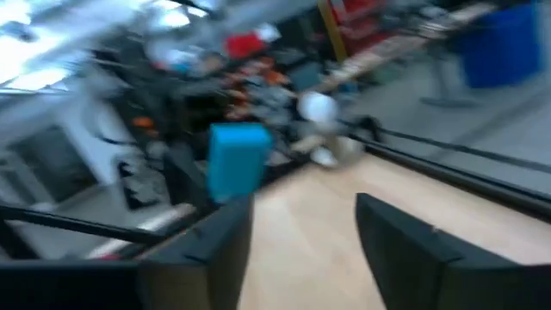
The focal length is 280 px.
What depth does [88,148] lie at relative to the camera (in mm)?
4160

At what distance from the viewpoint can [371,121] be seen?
662mm

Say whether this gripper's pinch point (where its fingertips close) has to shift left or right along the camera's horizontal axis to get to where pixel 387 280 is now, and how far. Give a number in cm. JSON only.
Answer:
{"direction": "right", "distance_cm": 2.2}

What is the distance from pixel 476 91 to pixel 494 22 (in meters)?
0.602

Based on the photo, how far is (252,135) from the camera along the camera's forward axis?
0.650 ft

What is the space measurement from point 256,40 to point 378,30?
2.608m

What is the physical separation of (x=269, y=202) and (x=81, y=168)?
15.117ft

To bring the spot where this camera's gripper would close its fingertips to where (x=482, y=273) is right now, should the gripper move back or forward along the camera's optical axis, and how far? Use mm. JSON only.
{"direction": "back", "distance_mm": 61}

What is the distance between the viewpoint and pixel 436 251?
62 mm

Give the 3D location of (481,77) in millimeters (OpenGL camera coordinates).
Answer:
(1945, 751, -2619)

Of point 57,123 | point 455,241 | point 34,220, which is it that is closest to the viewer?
point 455,241

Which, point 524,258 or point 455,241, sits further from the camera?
point 524,258

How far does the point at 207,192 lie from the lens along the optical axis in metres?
0.222

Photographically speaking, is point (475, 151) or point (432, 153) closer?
point (475, 151)

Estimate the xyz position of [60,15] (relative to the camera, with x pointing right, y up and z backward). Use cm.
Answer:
(-266.3, 173.7, -339.7)

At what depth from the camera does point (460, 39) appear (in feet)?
8.467

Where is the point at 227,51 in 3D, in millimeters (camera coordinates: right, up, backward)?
(-381, 819, -2156)

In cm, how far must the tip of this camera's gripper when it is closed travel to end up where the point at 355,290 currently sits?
24.4

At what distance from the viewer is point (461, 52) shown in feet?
8.695

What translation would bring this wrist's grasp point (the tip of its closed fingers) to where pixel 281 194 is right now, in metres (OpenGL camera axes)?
(0.000, -0.061, -0.491)

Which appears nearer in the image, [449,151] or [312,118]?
[312,118]

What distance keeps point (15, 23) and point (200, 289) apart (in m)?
4.732

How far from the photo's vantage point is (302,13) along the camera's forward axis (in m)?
3.806

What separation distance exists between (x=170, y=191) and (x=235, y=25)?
4.187 meters

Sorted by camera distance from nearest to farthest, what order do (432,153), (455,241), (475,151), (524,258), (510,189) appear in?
(455,241) < (524,258) < (510,189) < (475,151) < (432,153)

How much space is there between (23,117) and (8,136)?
1.048 ft

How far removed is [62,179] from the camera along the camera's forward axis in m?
4.070
